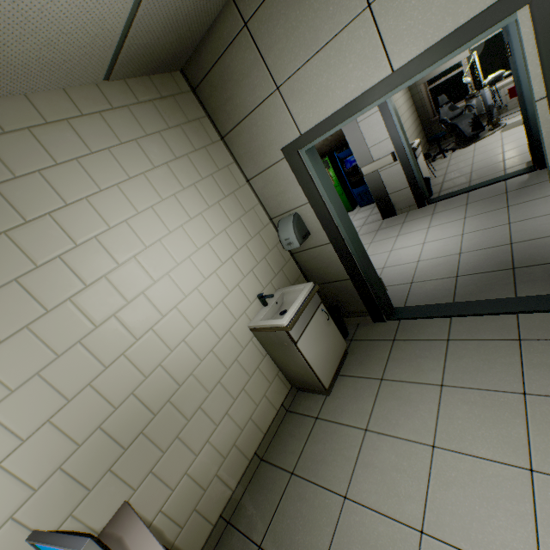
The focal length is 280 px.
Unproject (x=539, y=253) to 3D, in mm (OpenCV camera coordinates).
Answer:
(2699, -224, 2809)

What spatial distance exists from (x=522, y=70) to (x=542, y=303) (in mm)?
3332

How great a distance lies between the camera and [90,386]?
1.75m

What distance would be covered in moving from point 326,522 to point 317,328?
4.69 ft

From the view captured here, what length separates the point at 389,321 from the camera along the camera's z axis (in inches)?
124

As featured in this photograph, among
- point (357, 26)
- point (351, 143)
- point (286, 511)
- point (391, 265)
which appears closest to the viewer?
point (357, 26)

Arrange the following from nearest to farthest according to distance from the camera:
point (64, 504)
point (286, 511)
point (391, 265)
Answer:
point (64, 504) → point (286, 511) → point (391, 265)

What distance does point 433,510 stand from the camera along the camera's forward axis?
1625 millimetres

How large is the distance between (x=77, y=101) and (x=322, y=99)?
1.81 metres

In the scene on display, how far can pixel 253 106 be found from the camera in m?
2.49

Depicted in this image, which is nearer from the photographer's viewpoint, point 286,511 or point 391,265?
point 286,511

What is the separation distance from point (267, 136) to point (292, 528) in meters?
3.17

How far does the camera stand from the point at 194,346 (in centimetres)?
229

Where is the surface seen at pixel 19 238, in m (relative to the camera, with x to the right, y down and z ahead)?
(-1.52, -0.22, 1.63)

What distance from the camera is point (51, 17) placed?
141 cm

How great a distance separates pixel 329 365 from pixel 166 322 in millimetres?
1612

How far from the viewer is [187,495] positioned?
2.05 metres

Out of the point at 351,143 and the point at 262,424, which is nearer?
the point at 262,424

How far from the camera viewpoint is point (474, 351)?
231cm

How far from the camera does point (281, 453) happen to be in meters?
2.48

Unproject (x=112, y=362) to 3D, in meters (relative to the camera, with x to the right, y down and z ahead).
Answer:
(-1.10, 0.59, 1.86)

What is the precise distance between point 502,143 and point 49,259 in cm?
791

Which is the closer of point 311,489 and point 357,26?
point 357,26
